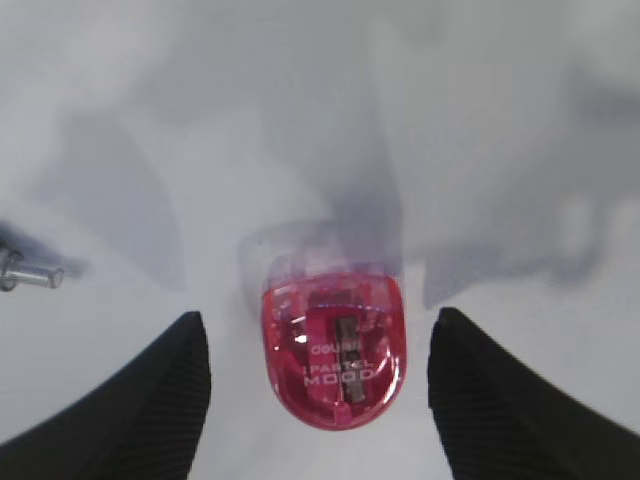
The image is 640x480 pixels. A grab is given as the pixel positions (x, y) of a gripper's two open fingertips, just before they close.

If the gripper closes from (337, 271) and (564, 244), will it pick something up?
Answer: No

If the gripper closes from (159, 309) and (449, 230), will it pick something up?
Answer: No

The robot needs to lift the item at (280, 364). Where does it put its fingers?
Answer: [[229, 352], [442, 316]]

